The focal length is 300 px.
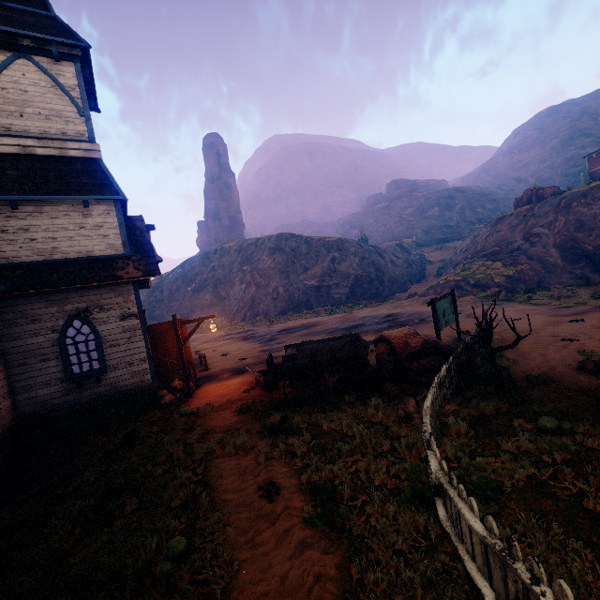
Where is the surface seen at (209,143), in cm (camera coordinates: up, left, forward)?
(3691, 2139, 7094)

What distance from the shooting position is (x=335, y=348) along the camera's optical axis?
924cm

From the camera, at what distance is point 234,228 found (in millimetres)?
71938

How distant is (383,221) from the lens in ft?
232

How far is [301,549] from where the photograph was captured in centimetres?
425

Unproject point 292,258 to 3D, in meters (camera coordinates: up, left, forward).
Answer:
(6.24, 1.05, 44.84)

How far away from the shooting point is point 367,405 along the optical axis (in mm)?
8375

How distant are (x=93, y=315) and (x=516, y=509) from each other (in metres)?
12.3

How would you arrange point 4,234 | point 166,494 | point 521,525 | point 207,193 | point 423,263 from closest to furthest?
1. point 521,525
2. point 166,494
3. point 4,234
4. point 423,263
5. point 207,193

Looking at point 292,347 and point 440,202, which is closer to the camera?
point 292,347

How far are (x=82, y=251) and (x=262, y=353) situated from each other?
416 inches

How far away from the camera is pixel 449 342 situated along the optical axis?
13.4 meters

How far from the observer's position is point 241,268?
49688 mm

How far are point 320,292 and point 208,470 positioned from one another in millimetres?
33165

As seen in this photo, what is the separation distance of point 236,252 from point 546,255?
4364 centimetres

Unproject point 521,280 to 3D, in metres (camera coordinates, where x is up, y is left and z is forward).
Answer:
(1.60, -18.41, 24.91)

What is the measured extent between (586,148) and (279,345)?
81.0 metres

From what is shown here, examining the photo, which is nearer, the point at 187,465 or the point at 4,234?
the point at 187,465

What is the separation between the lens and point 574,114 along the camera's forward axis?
69188mm

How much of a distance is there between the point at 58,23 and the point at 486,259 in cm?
3431

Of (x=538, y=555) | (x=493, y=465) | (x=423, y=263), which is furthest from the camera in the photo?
(x=423, y=263)

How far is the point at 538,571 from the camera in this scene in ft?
8.29

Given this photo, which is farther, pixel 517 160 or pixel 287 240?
pixel 517 160
